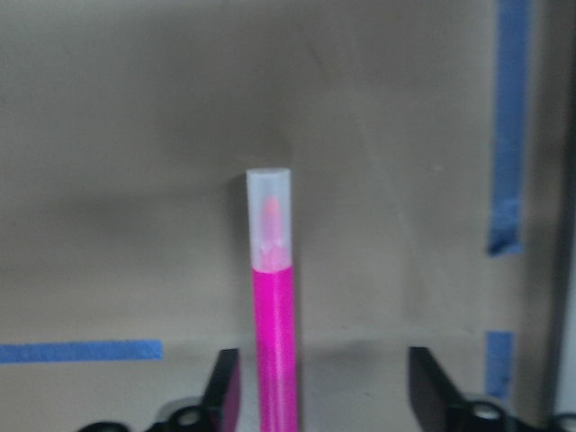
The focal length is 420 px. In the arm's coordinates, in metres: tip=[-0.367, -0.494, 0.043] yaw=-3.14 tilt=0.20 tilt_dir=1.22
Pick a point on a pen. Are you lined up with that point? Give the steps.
Pen: at (275, 343)
Going straight down, the gripper lands at: (322, 315)
Error right in the image ~ -0.021 m
Error up in the image ~ -0.005 m
Image right, in the arm's axes = (cos(yaw), sin(yaw)) = (cos(-3.14), sin(-3.14)) = (-1.000, -0.002)
Image up, in the arm's axes = (-sin(yaw), cos(yaw)) = (0.002, -1.000)
Move = error right * image right + error up * image up = -0.021 * (-1.000, -0.002) + (-0.005) * (0.002, -1.000) = (0.021, 0.005) m
New position = tip + move = (-0.367, -0.494) + (0.021, 0.005) = (-0.346, -0.489) m
Length of the move = sqrt(0.021**2 + 0.005**2) = 0.022 m
Lined up (within 0.02 m)? 0.022 >= 0.02, so no
